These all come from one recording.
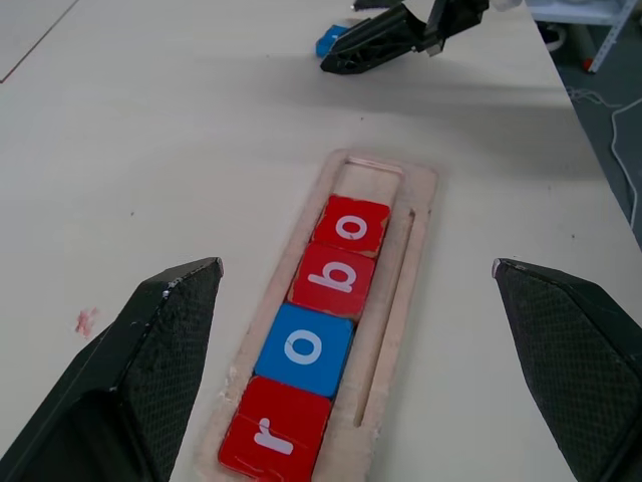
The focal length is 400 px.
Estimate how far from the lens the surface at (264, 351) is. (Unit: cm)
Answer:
15.3 centimetres
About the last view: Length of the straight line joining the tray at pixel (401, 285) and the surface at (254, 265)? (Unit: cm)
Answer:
6.9 centimetres
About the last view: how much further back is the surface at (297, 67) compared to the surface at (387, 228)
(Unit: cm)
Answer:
7.8 centimetres
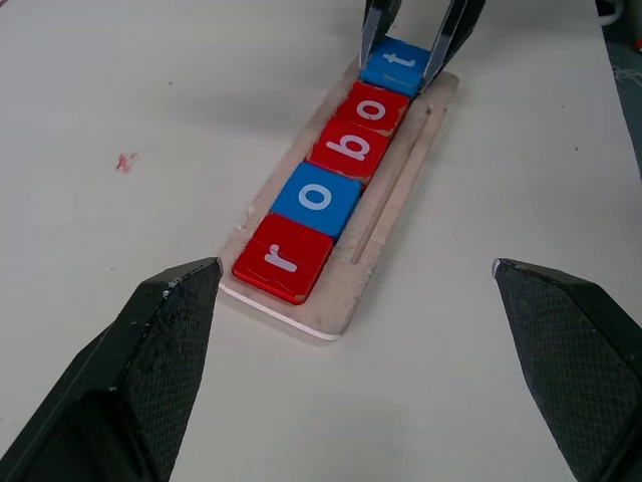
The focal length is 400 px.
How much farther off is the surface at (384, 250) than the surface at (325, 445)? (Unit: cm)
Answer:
4.2 centimetres
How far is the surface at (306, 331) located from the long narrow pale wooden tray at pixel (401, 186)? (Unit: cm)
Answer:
8.4 centimetres
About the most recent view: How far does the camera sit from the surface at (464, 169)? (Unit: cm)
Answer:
20.3 centimetres
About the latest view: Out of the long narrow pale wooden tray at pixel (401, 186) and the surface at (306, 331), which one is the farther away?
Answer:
the long narrow pale wooden tray at pixel (401, 186)
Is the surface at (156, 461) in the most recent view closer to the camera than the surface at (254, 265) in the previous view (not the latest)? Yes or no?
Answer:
yes
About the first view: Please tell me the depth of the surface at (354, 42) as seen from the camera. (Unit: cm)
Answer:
25.7 centimetres
